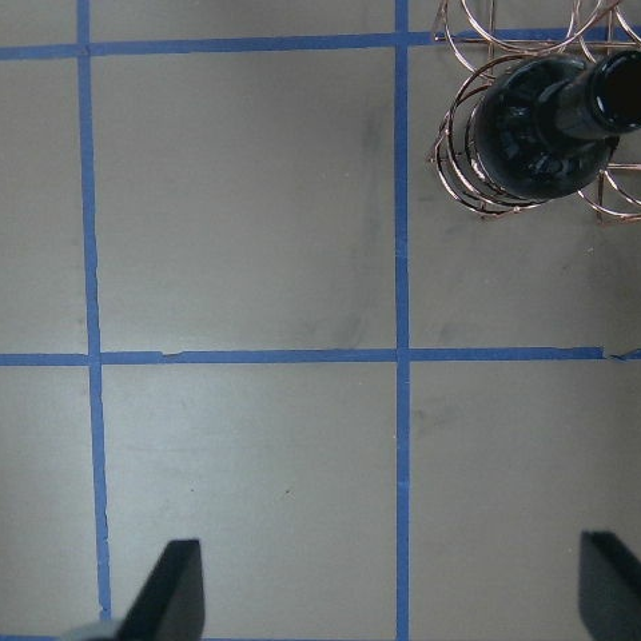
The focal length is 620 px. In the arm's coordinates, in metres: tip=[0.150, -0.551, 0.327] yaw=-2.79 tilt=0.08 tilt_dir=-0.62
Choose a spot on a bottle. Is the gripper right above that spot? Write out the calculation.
Bottle: at (549, 120)
Spot straight below the gripper: (377, 385)
Error right in the picture ≈ 0.076 m
Error up in the picture ≈ 0.143 m
Picture right, in the arm's axes = (cos(yaw), sin(yaw)) = (cos(-2.79), sin(-2.79)) = (-0.939, -0.344)
Picture up, in the arm's axes = (-sin(yaw), cos(yaw)) = (0.344, -0.939)
Move = error right * picture right + error up * picture up = 0.076 * (-0.939, -0.344) + 0.143 * (0.344, -0.939) = (-0.022, -0.160) m
Goal = tip + move = (0.150, -0.551) + (-0.022, -0.160) = (0.128, -0.711) m
Distance to move = sqrt((-0.022)^2 + (-0.160)^2) = 0.162 m
Lined up (within 0.02 m)? 0.162 >= 0.02, so no
